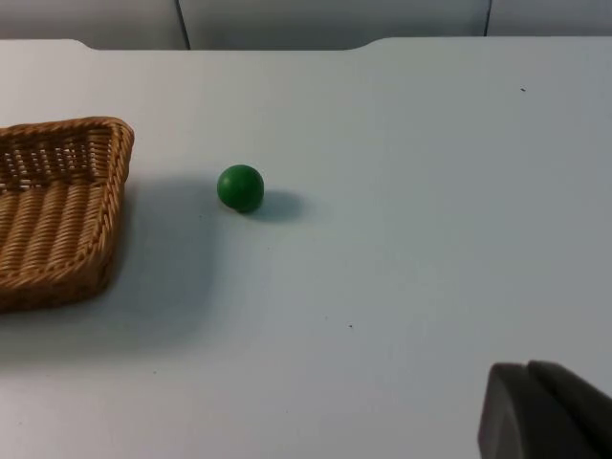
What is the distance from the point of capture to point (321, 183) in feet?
1.894

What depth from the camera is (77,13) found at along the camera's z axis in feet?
2.688

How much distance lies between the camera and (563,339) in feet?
1.444

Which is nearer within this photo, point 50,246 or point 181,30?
point 50,246

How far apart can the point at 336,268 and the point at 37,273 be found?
0.779ft

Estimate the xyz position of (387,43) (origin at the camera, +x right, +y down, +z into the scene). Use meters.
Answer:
(0.104, -0.256, 0.739)

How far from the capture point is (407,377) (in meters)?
0.430

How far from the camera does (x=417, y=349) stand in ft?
1.457

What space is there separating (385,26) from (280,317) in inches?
19.56

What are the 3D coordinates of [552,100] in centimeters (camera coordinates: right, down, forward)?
(26.7, -15.7, 63.5)

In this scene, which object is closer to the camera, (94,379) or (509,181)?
(94,379)

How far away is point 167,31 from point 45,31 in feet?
0.617

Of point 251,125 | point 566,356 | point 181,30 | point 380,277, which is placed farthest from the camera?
point 181,30

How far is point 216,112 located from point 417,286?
0.328 metres

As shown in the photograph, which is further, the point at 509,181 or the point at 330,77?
the point at 330,77

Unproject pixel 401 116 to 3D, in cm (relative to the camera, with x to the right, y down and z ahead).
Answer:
(10.5, -14.2, 63.8)

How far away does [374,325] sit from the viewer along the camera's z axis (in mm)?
462

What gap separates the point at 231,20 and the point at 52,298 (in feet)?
1.574

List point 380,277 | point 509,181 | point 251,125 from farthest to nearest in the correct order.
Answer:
point 251,125 → point 509,181 → point 380,277

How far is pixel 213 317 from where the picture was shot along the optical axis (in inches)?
18.86

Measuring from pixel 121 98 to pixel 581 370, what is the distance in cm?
56.8

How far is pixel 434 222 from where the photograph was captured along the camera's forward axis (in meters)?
0.530

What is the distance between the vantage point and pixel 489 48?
0.714 m
